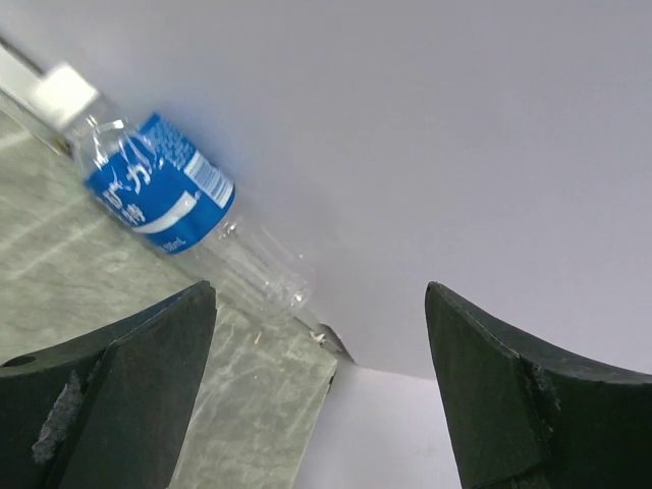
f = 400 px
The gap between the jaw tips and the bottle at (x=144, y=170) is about 0.14 m.
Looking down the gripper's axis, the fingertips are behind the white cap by 0.11 m.
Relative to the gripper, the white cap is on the left.
